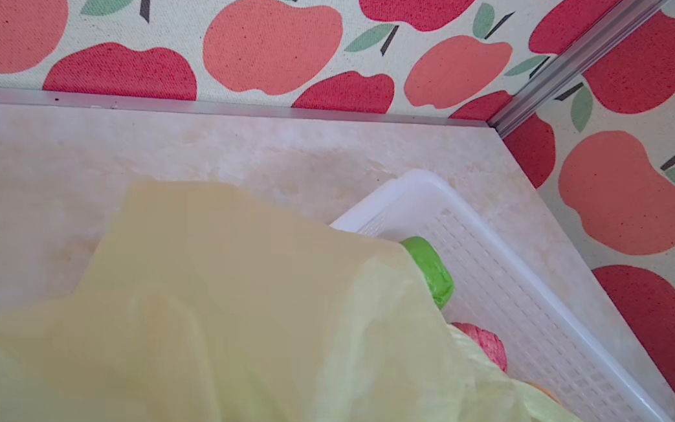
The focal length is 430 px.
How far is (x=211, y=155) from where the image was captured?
1.574 feet

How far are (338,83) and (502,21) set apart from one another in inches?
9.71

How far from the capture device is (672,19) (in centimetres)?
75.4

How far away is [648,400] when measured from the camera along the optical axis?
0.47m

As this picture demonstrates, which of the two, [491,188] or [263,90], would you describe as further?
[491,188]

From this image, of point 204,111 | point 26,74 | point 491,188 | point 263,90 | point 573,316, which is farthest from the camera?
point 491,188

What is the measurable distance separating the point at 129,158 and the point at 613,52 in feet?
2.48

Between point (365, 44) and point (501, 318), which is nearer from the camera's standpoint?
point (501, 318)

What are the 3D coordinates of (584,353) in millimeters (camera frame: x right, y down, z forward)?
(215, 122, 479)

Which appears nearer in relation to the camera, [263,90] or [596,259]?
[263,90]

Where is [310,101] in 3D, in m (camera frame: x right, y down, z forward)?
(-0.043, -0.151, 0.647)

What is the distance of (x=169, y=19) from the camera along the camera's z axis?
43.1 cm

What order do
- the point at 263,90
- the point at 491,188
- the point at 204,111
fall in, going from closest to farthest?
1. the point at 204,111
2. the point at 263,90
3. the point at 491,188

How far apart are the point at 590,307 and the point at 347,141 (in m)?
0.40

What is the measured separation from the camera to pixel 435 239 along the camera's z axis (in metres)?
0.50

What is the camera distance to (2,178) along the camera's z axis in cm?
32.9

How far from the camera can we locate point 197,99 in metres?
0.54

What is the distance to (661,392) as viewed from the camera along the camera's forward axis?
0.70m

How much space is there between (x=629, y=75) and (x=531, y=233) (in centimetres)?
27.3

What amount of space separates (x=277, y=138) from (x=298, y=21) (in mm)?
133

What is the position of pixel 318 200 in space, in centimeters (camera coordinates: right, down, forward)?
(-2.7, -1.3, 53.7)

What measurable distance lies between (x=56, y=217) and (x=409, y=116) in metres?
0.60

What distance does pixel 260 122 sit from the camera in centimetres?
55.4
